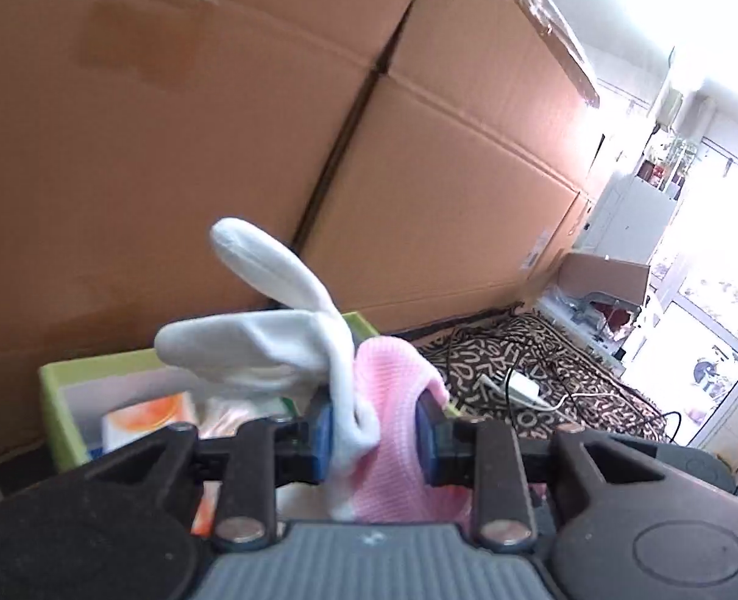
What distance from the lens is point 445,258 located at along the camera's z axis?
570 millimetres

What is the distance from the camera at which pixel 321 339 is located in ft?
0.454

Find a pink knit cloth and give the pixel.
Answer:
(392,430)

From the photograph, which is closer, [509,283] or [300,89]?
[300,89]

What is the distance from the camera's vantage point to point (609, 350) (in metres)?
1.104

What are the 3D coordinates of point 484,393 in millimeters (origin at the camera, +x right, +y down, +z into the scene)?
(164, 133, 620)

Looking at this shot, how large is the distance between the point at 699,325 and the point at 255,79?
3.279 metres

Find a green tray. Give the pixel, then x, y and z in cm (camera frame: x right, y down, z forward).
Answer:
[60,388], at (-18.5, 5.4, 22.2)

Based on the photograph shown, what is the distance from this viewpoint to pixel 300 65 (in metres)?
0.243

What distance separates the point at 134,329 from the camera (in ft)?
0.901

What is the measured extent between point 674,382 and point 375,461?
133.35 inches

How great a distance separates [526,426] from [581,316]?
2.420ft

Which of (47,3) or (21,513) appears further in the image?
(47,3)

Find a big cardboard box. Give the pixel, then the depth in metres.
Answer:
(188, 107), 0.210 metres

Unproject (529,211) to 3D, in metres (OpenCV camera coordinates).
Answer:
(0.267, -0.147, 0.710)

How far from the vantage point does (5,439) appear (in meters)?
0.224

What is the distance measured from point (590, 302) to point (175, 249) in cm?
120.2

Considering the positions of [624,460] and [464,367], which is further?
[464,367]

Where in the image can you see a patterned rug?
(541, 357)

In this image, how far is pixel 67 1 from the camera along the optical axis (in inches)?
5.00

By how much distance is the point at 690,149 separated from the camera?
1767mm
